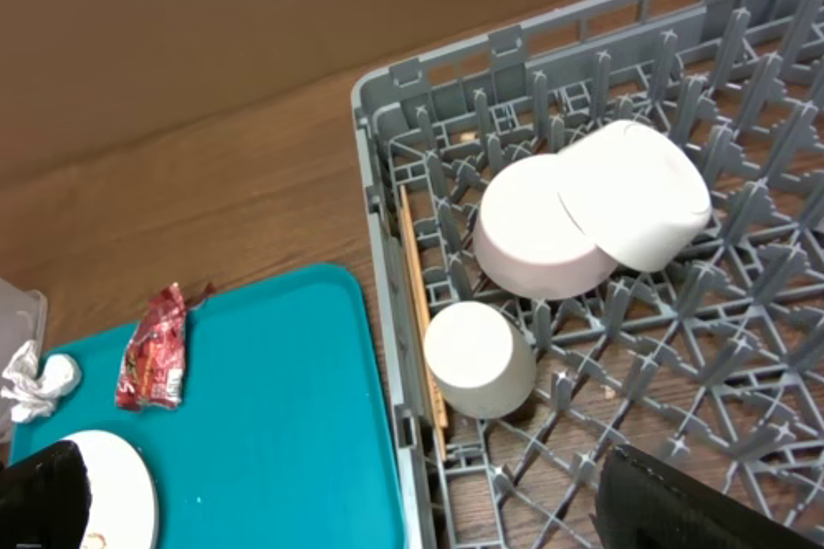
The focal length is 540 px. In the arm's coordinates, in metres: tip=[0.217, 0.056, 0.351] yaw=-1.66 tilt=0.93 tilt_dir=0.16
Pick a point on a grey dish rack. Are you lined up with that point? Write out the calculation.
Grey dish rack: pixel (707, 366)
Where the gripper would land if lowered straight down: (493, 526)
Offset right in the image ≈ 0.161 m
Offset up in the image ≈ 0.102 m
Image right, in the arm's axes = (cos(yaw), sin(yaw)) = (cos(-1.66), sin(-1.66)) = (-0.089, -0.996)
Image up, in the arm's axes = (-sin(yaw), cos(yaw)) = (0.996, -0.089)
Move = offset right · image right + offset up · image up = 0.161 · (-0.089, -0.996) + 0.102 · (0.996, -0.089) = (0.087, -0.169) m
Target = tip + move = (0.217, 0.056) + (0.087, -0.169) = (0.304, -0.113) m
Distance to move = √(0.087² + (-0.169)²) = 0.190 m
Lined up (within 0.02 m)? 0.190 ≥ 0.02, so no
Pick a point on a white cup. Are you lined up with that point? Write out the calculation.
White cup: pixel (475, 349)
Where the gripper would land if lowered straight down: (493, 526)
Offset right in the image ≈ 0.009 m (as if seen from straight overhead; perspective puts the point's pixel left of the landing spot)
Offset up in the image ≈ 0.099 m
Image right, in the arm's axes = (cos(yaw), sin(yaw)) = (cos(-1.66), sin(-1.66)) = (-0.089, -0.996)
Image up, in the arm's axes = (-sin(yaw), cos(yaw)) = (0.996, -0.089)
Move = offset right · image right + offset up · image up = 0.009 · (-0.089, -0.996) + 0.099 · (0.996, -0.089) = (0.098, -0.018) m
Target = tip + move = (0.217, 0.056) + (0.098, -0.018) = (0.315, 0.038) m
Distance to move = √(0.098² + (-0.018)²) = 0.100 m
Lined up (within 0.02 m)? 0.100 ≥ 0.02, so no
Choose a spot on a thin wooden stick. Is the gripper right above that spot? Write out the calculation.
Thin wooden stick: pixel (409, 243)
Where the gripper would land if lowered straight down: (493, 526)
Offset right in the image ≈ -0.049 m
Offset up in the image ≈ 0.244 m
Image right, in the arm's axes = (cos(yaw), sin(yaw)) = (cos(-1.66), sin(-1.66)) = (-0.089, -0.996)
Image up, in the arm's axes = (-sin(yaw), cos(yaw)) = (0.996, -0.089)
Move = offset right · image right + offset up · image up = -0.049 · (-0.089, -0.996) + 0.244 · (0.996, -0.089) = (0.247, 0.027) m
Target = tip + move = (0.217, 0.056) + (0.247, 0.027) = (0.464, 0.083) m
Distance to move = √(0.247² + 0.027²) = 0.248 m
Lined up (within 0.02 m)? 0.248 ≥ 0.02, so no
